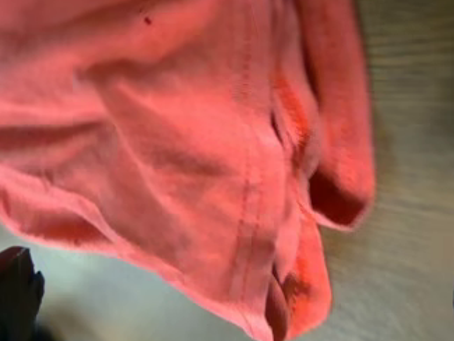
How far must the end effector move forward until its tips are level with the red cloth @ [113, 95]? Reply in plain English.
It's 9.3 cm.

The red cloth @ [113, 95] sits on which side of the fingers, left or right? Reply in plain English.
Pretty sure it's left.

